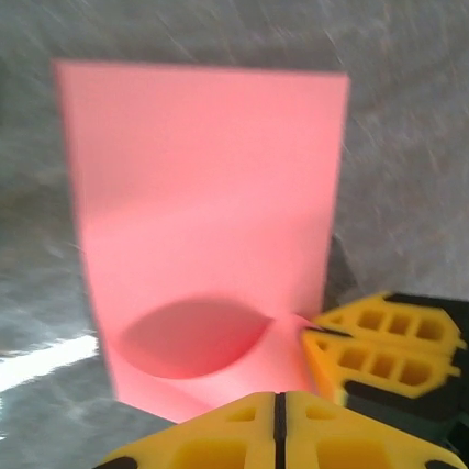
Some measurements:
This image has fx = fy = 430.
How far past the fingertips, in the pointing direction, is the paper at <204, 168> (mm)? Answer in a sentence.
Along the tool axis, the paper at <204, 168> sits beyond the tool tip by 70 millimeters.
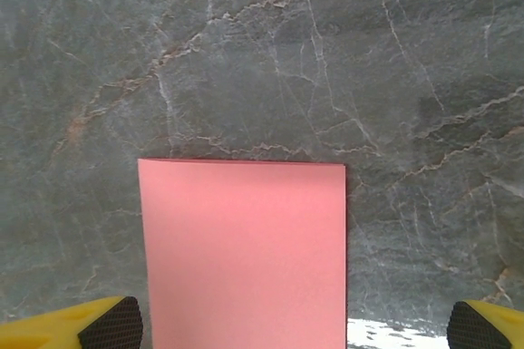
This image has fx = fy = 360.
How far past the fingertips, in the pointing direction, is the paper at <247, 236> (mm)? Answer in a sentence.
Along the tool axis, the paper at <247, 236> sits beyond the tool tip by 49 millimeters.
